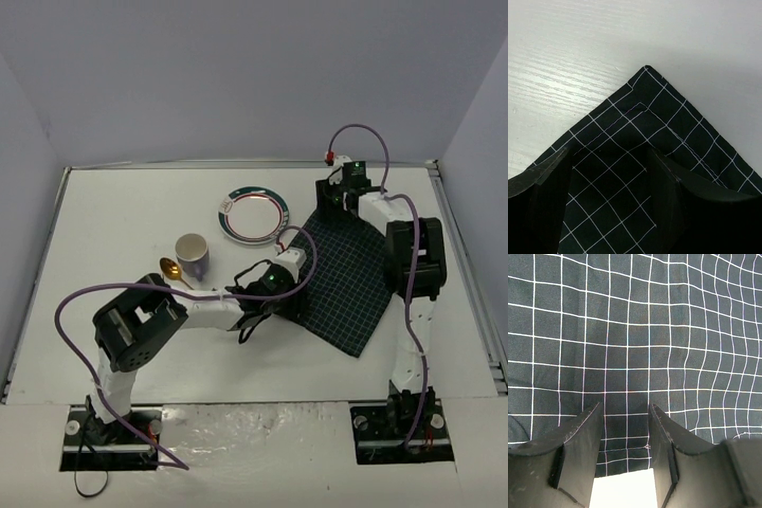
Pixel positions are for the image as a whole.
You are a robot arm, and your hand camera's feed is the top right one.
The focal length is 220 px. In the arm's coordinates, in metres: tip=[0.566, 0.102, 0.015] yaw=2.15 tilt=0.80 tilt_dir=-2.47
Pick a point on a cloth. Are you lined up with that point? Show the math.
Cloth: at (666, 133)
Spot straight below the gripper: (608, 151)
Gap right in the picture ~ 0.038 m
Gap up in the picture ~ 0.013 m
Picture right, in the arm's axes = (cos(yaw), sin(yaw)) = (cos(2.15), sin(2.15)) = (-0.547, 0.837)
Picture up, in the arm's axes = (-sin(yaw), cos(yaw)) = (-0.837, -0.547)
Move = gap right * picture right + gap up * picture up = 0.038 * (-0.547, 0.837) + 0.013 * (-0.837, -0.547) = (-0.032, 0.025) m
Target = tip + move = (0.566, 0.102) + (-0.032, 0.025) = (0.534, 0.127) m
Length of the move = sqrt((-0.032)**2 + 0.025**2) = 0.041 m
Lined up (within 0.02 m)? 0.041 >= 0.02, so no
